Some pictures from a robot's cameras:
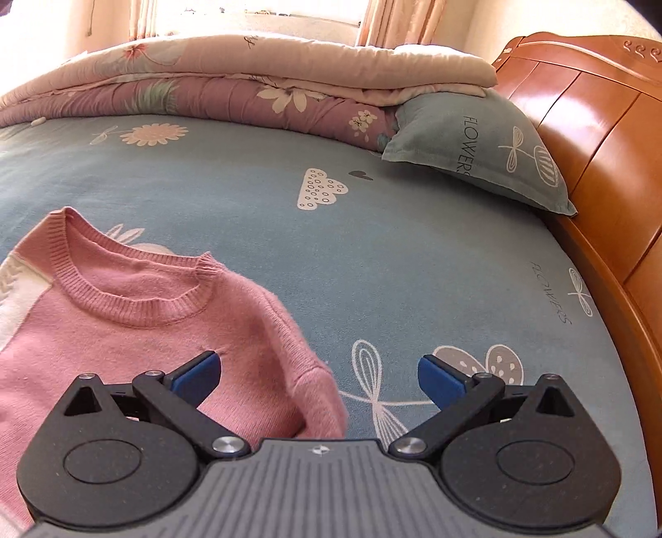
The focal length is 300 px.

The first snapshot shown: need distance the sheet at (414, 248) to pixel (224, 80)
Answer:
594mm
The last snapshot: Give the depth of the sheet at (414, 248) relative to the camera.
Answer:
382mm
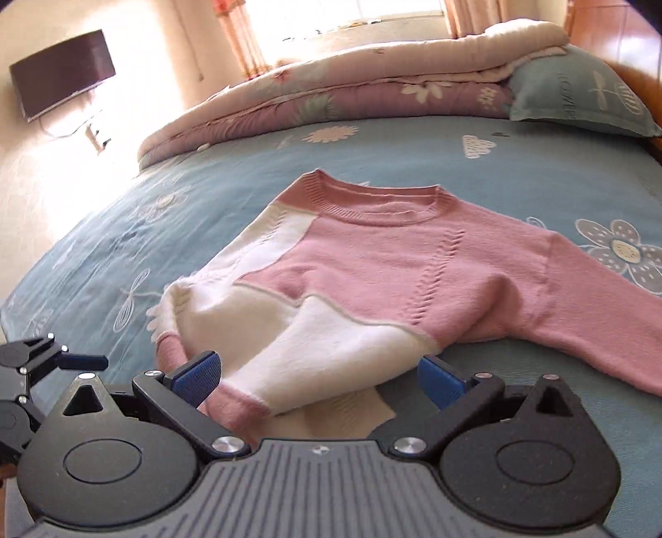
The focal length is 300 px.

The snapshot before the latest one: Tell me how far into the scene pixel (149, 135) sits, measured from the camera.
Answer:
516mm
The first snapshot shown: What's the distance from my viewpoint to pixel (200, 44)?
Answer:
522mm
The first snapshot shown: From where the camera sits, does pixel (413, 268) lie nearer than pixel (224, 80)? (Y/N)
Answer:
Y
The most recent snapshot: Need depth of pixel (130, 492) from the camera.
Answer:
37mm
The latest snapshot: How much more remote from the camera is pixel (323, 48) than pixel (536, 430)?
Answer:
1912mm
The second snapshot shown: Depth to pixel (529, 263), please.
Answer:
266mm
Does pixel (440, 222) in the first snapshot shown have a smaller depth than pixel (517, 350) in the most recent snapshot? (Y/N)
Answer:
N
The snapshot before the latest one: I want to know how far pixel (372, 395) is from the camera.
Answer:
230mm
